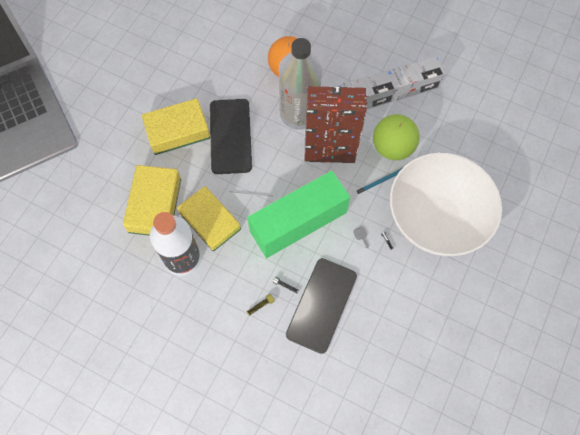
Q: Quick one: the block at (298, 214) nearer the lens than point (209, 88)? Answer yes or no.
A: Yes
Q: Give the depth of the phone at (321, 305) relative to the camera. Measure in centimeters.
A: 99.5 centimetres
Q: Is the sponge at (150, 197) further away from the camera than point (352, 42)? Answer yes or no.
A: No
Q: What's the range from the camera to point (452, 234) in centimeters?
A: 104.4 centimetres
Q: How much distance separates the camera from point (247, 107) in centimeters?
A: 112.8 centimetres
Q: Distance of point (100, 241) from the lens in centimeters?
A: 104.2 centimetres
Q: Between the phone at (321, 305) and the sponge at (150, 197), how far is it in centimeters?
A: 33.0 centimetres
